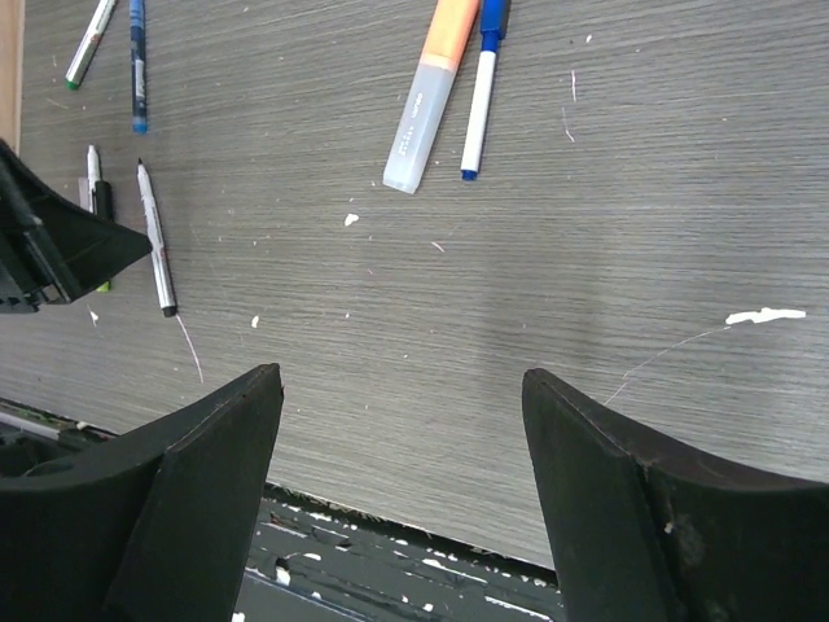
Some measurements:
Rejecting the object shown higher in the frame, which of the orange-ended pen at [450, 29] or the white pen at [150, 213] would be chosen?
[A] the white pen [B] the orange-ended pen
Answer: [A]
Reading the image from right to left, which do you come to first, the orange-ended pen at [450, 29] or the white pen at [150, 213]?
[A] the white pen [B] the orange-ended pen
Answer: [B]
If the gripper must move toward the white pen at [150, 213], should it shift left or right in the camera image?
[A] left [B] right
Answer: [A]
Pulled directly away from the camera, would the white pen at [150, 213] lead the way ahead of the orange-ended pen at [450, 29]?
[A] no [B] yes
Answer: [B]
